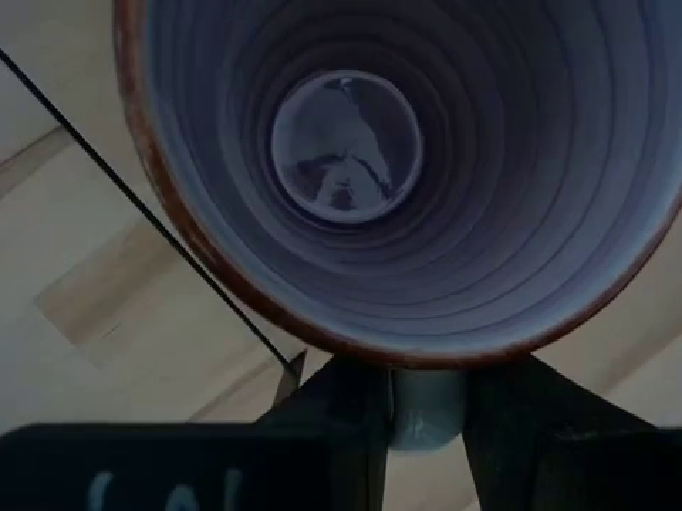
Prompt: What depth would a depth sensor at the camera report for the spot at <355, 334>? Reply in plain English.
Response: It's 2.7 inches away.

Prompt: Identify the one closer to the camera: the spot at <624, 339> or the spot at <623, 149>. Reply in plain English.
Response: It looks like the spot at <623, 149> is nearer.

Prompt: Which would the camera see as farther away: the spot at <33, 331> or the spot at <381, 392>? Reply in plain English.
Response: The spot at <33, 331>, I'd say.

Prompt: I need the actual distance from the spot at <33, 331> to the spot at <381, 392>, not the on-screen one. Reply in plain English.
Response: Approximately 8.5 inches.

